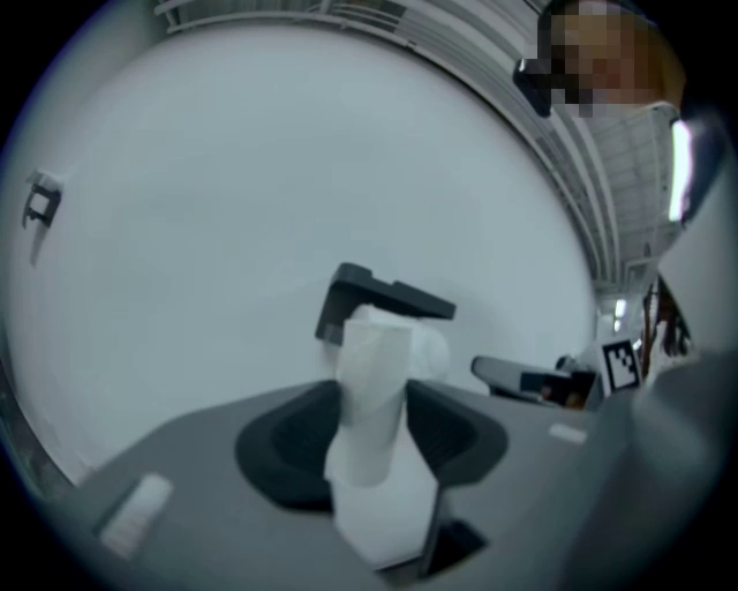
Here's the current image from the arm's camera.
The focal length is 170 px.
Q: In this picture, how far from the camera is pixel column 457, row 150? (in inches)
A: Approx. 16 inches
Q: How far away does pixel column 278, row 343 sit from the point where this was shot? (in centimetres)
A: Approx. 24 centimetres
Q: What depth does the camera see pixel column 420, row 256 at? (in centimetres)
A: Approx. 32 centimetres
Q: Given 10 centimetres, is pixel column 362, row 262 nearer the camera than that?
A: No
